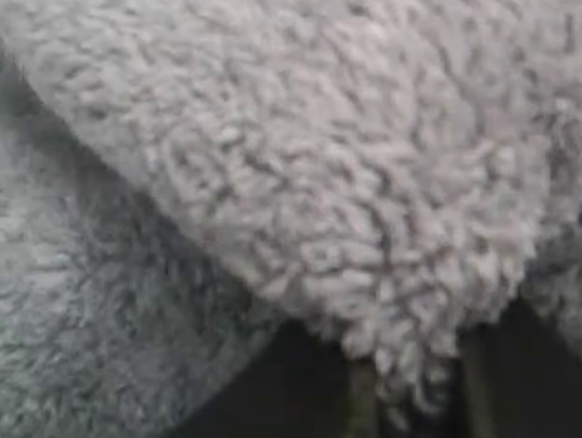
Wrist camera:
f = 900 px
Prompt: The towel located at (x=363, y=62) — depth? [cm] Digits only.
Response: 9.5

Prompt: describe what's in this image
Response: A blurry close-up of fluffy, curly-piled fabric hanging down to a point, with more greyish fabric at the left and right and a dark area at the bottom.

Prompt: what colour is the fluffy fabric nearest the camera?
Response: It's a light grey with a slight pinkish tint.

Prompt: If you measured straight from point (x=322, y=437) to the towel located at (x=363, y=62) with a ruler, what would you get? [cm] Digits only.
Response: 4.1

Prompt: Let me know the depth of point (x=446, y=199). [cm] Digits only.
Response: 9.3

